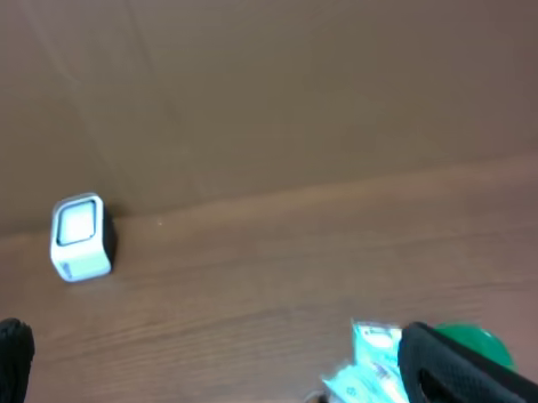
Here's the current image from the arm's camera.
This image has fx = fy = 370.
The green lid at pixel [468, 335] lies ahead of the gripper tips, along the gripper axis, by 17.0 centimetres.
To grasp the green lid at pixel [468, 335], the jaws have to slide right.
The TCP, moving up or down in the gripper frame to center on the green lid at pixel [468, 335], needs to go 16.3 centimetres down.
